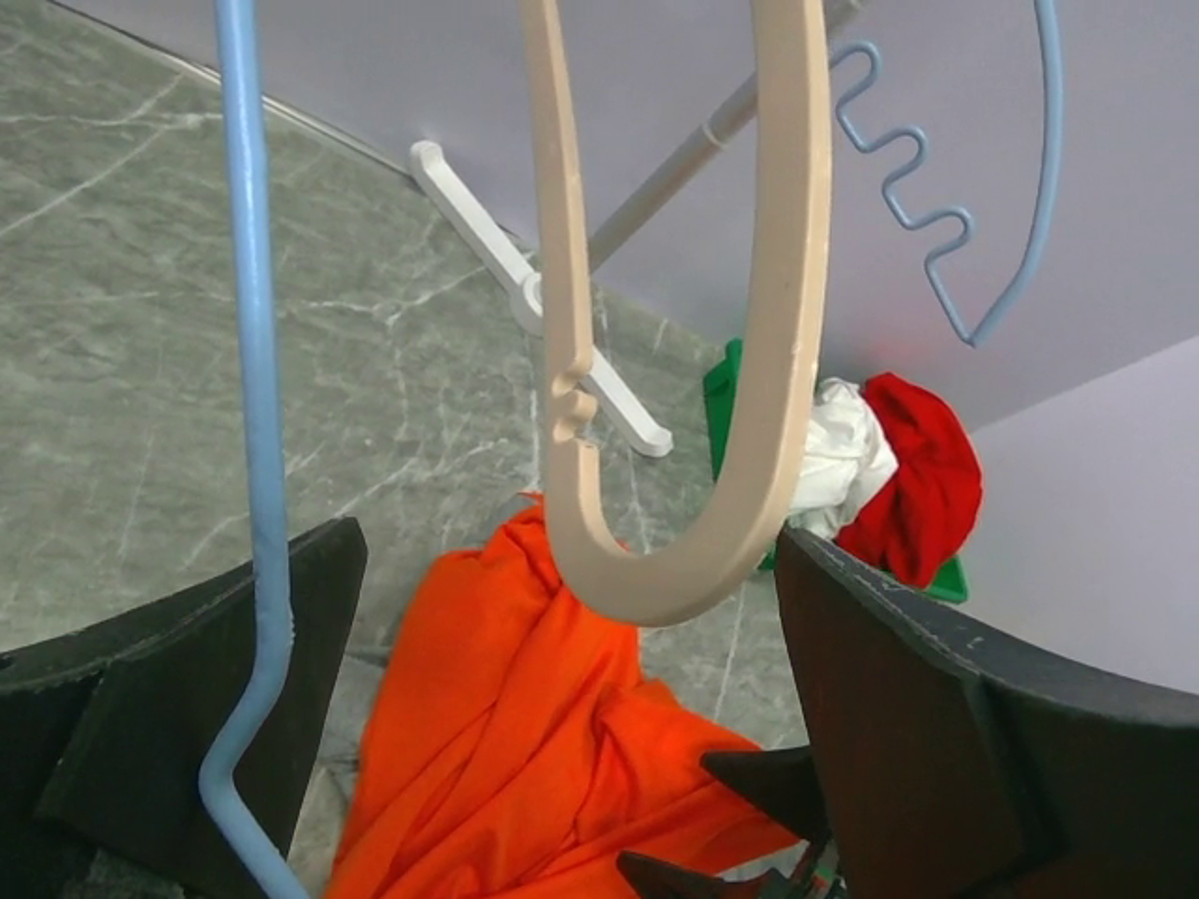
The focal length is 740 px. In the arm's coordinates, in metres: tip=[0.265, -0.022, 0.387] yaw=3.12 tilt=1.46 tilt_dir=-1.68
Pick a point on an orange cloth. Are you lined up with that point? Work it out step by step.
Orange cloth: at (527, 757)
Spot straight below the gripper: (197, 762)
Offset right in the image ≈ 0.171 m
Offset up in the image ≈ 0.012 m
Image right, in the arm's axes = (cos(yaw), sin(yaw)) = (cos(3.12), sin(3.12)) = (-1.000, 0.022)
Image up, in the arm's axes = (-sin(yaw), cos(yaw)) = (-0.022, -1.000)
Move = offset right × image right + offset up × image up = 0.171 × (-1.000, 0.022) + 0.012 × (-0.022, -1.000) = (-0.171, -0.008) m
Goal = tip + move = (0.265, -0.022) + (-0.171, -0.008) = (0.094, -0.030) m
Distance to move = √((-0.171)² + (-0.008)²) = 0.171 m
Lined up (within 0.02 m)? 0.171 ≥ 0.02, so no
